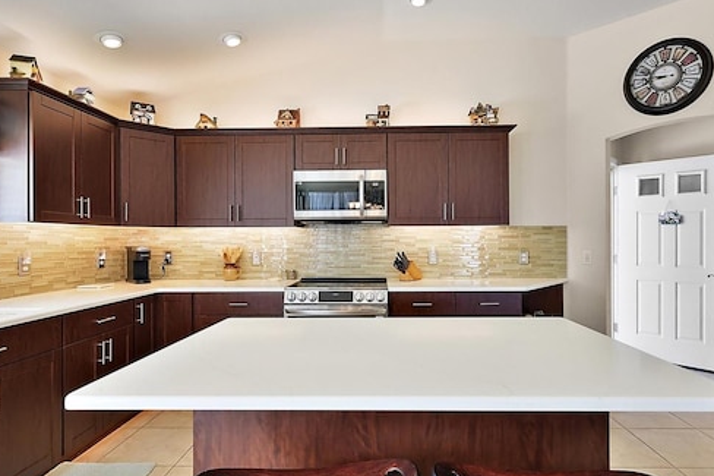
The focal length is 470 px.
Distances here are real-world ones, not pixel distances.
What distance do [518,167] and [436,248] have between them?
107 cm

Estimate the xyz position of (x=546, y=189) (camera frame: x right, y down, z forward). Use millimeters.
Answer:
(1765, -448, 4272)

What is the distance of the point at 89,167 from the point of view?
3.52 metres

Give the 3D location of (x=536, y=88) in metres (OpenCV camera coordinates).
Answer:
(1.67, -1.39, 4.29)

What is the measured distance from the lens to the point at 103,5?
2.99 metres

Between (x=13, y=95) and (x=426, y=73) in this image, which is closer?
(x=13, y=95)

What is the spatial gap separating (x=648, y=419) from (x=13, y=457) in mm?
3893

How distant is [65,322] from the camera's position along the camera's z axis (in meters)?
2.79

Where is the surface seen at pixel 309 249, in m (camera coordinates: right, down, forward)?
(-0.44, 0.11, 4.44)

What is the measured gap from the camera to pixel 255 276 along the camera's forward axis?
14.6ft

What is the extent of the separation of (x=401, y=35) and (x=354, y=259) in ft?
6.79

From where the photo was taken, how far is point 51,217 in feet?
10.2

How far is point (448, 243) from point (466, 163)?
777mm

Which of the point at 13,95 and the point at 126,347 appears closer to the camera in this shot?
the point at 13,95

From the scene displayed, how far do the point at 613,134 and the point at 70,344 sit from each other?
4.40 meters

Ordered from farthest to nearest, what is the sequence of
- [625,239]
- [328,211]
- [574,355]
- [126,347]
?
[625,239], [328,211], [126,347], [574,355]

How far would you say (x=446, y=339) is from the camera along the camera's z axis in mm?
1685

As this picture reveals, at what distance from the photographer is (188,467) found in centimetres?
273

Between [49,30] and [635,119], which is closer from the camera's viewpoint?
[49,30]

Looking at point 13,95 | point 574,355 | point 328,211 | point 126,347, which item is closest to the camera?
point 574,355

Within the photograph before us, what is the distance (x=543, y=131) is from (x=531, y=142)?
153 millimetres

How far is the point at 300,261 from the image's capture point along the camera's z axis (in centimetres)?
444

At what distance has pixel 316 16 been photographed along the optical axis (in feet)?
11.7
